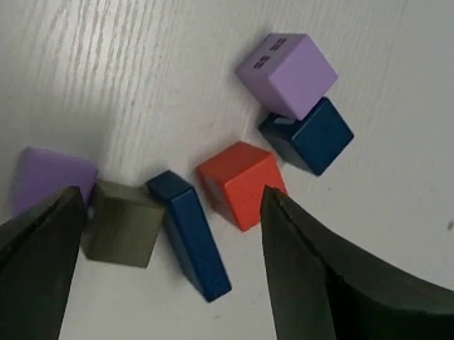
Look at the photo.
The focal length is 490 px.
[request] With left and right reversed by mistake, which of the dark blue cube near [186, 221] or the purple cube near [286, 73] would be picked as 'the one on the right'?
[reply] The dark blue cube
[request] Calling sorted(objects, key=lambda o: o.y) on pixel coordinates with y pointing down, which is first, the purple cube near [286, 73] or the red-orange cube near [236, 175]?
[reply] The purple cube
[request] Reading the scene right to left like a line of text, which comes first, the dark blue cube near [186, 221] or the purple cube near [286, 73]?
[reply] The purple cube
